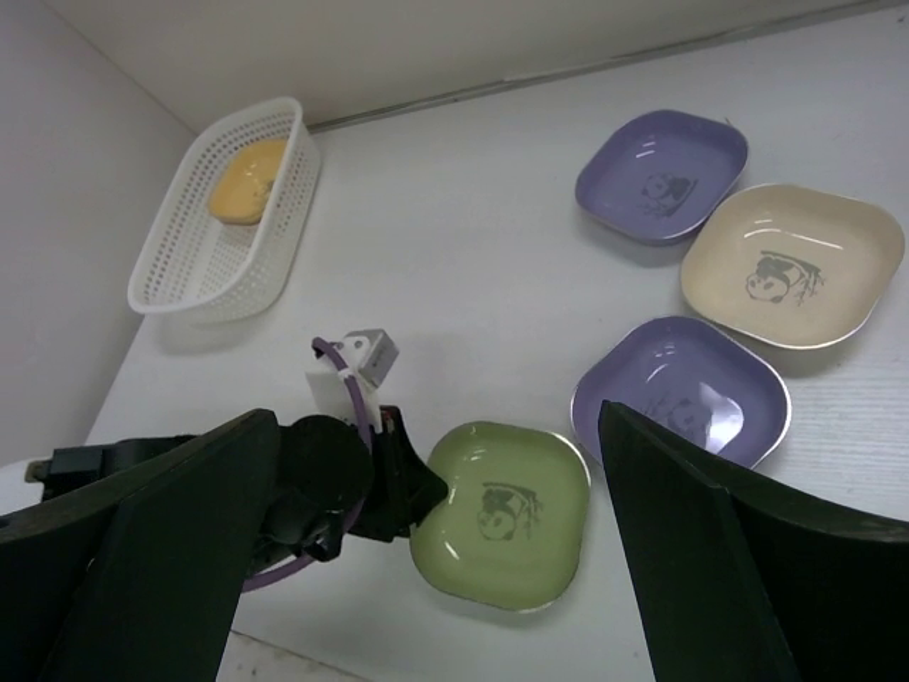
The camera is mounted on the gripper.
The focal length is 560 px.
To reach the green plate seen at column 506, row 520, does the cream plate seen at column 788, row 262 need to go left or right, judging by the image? Left
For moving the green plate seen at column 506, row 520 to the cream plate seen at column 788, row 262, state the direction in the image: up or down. Up
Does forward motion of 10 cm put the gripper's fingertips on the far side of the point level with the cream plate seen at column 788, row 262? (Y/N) N
